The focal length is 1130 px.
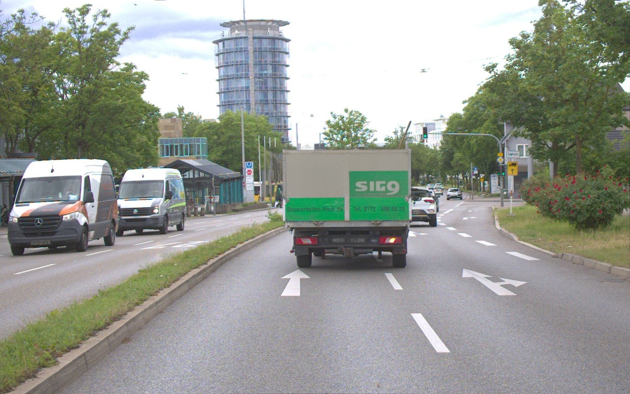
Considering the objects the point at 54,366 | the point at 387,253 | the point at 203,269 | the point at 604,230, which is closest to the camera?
the point at 54,366

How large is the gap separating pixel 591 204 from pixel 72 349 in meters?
22.9

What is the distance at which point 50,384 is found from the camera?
779 centimetres

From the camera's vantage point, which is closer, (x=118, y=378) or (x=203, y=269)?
(x=118, y=378)

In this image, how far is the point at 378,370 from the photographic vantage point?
9.33 meters

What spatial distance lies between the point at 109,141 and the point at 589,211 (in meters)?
53.8

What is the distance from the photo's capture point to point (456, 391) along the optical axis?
8.28m

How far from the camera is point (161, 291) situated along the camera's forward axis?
14.0 m

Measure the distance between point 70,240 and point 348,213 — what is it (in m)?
13.5

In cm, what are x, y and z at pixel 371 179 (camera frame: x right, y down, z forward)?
(93, -28, 1858)

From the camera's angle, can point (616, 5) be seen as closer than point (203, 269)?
No

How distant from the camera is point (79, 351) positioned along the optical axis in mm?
9254

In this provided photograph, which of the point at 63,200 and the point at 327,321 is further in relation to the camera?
the point at 63,200

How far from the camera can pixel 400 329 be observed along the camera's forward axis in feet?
38.8

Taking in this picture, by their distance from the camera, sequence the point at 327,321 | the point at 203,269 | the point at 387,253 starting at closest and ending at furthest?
1. the point at 327,321
2. the point at 203,269
3. the point at 387,253

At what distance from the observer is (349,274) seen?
19.3 m

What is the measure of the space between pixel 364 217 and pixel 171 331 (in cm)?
735

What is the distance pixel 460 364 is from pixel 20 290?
977 centimetres

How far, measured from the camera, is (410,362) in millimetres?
9563

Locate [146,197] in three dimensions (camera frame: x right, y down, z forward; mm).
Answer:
(-6484, 27, 43298)

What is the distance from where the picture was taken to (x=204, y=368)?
931cm

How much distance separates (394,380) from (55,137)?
242ft

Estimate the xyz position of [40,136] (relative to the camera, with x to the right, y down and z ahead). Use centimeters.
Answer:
(-1945, -422, 7973)
